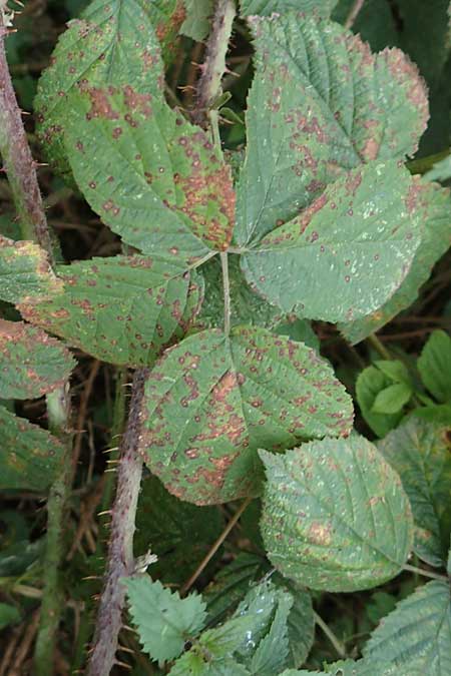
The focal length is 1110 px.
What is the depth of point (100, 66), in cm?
35.5
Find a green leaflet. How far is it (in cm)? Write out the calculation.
Location: (319, 116)
Opposite edges: (235, 236), (369, 50)
Size in the image = √((369 − 235)² + (236 − 50)²) = 229 px
True size ≈ 7.5 cm
Distance from the camera = focal length × true size / size in the image = 1110 × 7.5 / 229 = 36.4 cm
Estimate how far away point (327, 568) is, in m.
0.362
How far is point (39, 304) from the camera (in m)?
0.334
